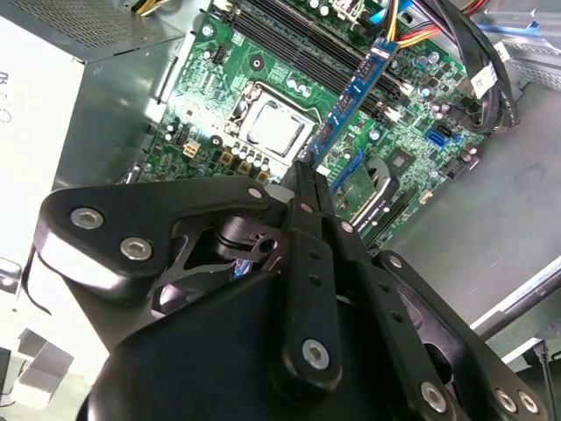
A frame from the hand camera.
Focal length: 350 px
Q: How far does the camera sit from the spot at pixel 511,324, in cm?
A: 18
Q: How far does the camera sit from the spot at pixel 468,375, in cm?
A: 9
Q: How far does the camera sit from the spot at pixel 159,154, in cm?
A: 31
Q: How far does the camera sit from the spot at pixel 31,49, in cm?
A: 14
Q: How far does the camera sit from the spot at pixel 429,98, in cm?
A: 28
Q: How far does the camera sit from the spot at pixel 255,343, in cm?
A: 7
